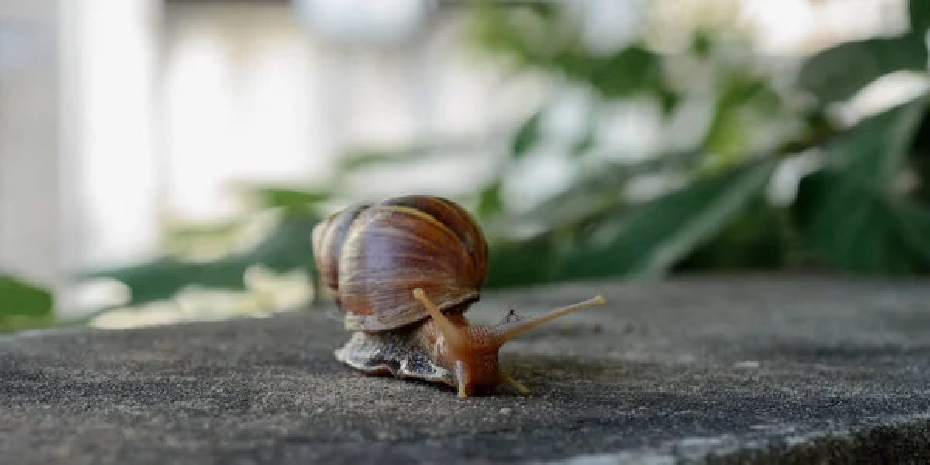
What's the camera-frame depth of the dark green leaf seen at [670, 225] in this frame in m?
0.579
